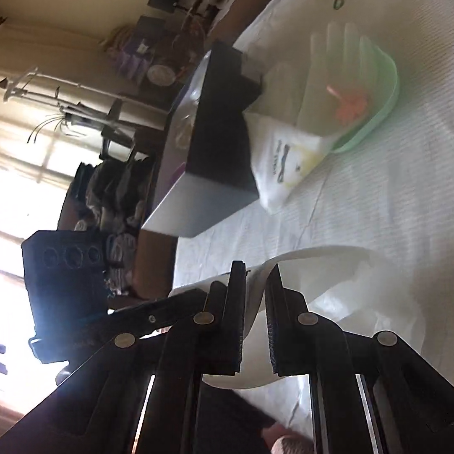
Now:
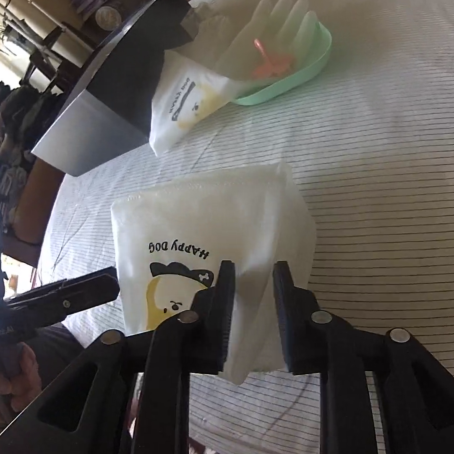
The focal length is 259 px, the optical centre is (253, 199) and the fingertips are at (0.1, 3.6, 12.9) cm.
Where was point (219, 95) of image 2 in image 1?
[316, 153]
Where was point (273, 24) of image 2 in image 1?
[333, 60]
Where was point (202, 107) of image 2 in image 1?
[304, 167]
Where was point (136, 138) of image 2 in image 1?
[243, 197]
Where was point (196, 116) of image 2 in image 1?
[300, 175]
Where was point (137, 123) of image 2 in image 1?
[242, 185]
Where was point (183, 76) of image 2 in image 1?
[273, 138]
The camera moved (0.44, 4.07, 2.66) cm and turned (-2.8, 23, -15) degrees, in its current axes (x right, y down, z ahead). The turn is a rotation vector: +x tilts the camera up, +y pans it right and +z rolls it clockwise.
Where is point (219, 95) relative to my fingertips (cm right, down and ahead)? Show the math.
Match in image 1: (316, 153)
Lens distortion: too large to triangulate
Estimated depth ~ 21.3 cm
Right of the camera ~ -3.0 cm
Down from the camera ~ -9.1 cm
From the fingertips = (right, down, depth) - fingertips = (-3.0, -9.1, 21.3) - (0.1, 3.6, 12.9) = (-3.1, -12.7, 8.4) cm
Is that point where the fingertips would close? no
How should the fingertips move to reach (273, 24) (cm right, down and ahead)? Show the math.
Match in image 1: (333, 60)
Lens distortion: too large to triangulate
Estimated depth ~ 24.2 cm
Right of the camera ~ 2.2 cm
Down from the camera ~ -19.7 cm
From the fingertips = (right, down, depth) - fingertips = (2.2, -19.7, 24.2) - (0.1, 3.6, 12.9) = (2.1, -23.3, 11.3) cm
Is that point where the fingertips would close? no
